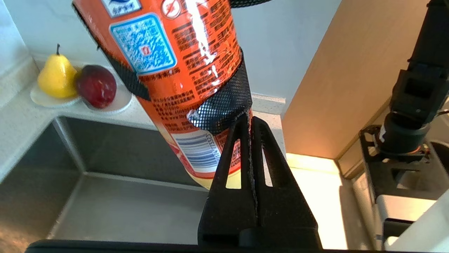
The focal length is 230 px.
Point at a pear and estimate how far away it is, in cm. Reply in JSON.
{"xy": [57, 84], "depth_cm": 44.3}
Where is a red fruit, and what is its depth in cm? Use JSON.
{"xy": [95, 80], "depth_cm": 44.1}
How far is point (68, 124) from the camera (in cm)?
47.6
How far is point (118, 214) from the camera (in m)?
0.559
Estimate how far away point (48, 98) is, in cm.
46.2
